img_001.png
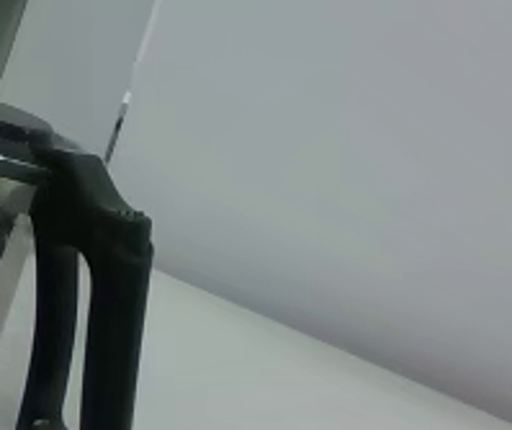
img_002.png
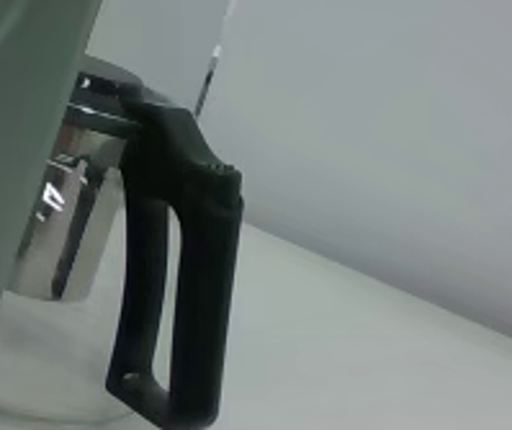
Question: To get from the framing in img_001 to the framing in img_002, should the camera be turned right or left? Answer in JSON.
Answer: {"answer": "left"}

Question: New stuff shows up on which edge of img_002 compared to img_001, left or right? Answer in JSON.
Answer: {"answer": "left"}

